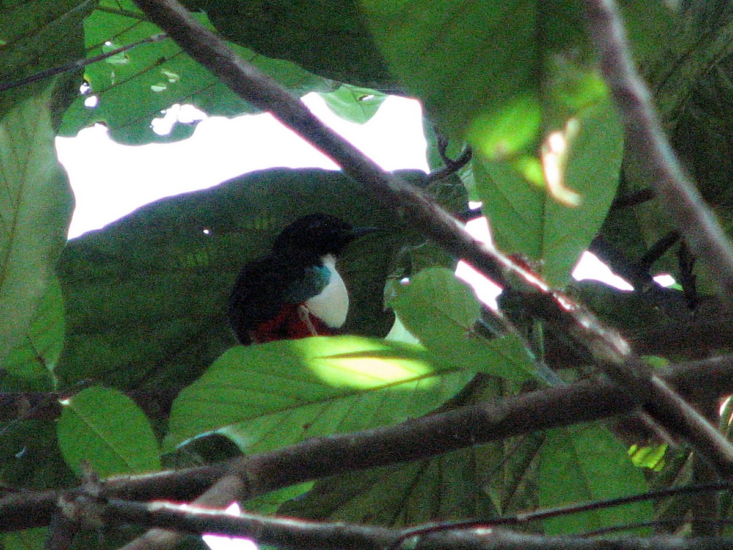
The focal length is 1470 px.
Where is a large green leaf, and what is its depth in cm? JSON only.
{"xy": [197, 269], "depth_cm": 110.1}
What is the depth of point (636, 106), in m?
0.63
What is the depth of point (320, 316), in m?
1.44
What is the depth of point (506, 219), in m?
0.77
